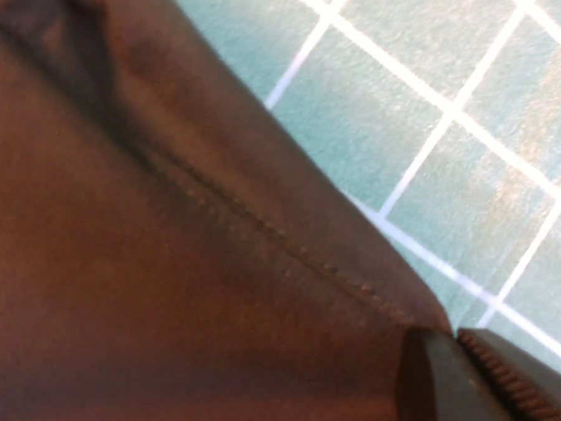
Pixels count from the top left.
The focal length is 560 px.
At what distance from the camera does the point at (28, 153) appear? Estimated at 13.6cm.
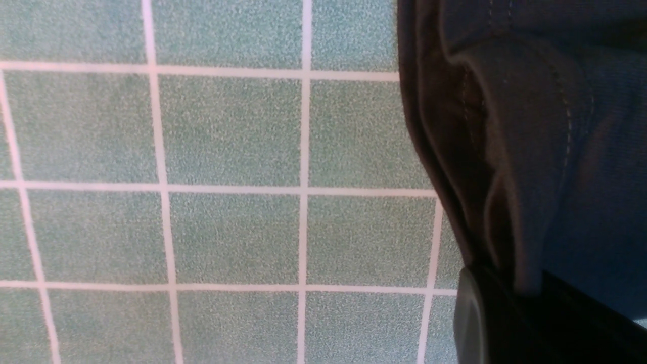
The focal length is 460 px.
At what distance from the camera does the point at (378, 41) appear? Estimated at 14.0cm.
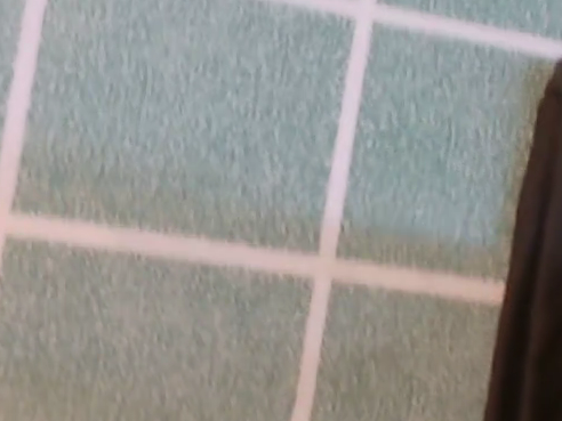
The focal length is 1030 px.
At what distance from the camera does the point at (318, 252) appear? Estimated at 15.4cm.
